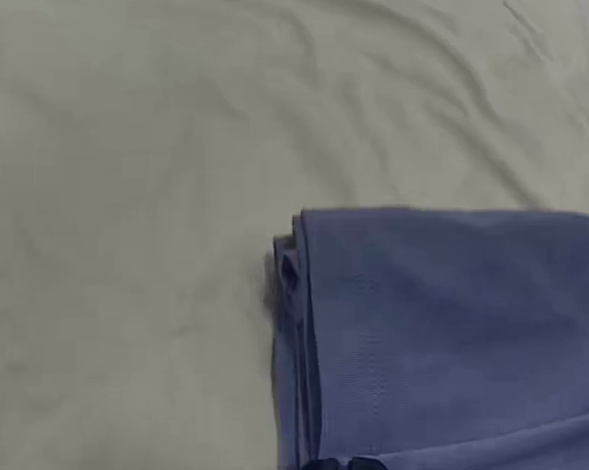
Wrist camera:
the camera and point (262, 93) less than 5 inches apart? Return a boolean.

false

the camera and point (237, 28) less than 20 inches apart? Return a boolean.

true

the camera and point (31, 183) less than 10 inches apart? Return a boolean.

true

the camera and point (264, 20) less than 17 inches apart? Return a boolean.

true

